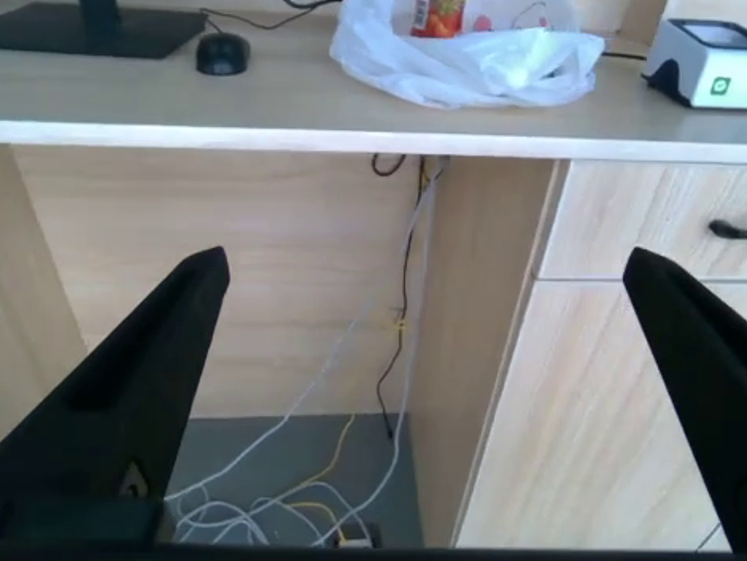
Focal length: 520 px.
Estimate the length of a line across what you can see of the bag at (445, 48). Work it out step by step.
True size ≈ 25.9 cm
Edges: (331, 48), (603, 48)
Size in pixels = 603 − 331 = 272 px
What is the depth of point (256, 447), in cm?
123.2
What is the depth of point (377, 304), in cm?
111.2
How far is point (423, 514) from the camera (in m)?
1.11
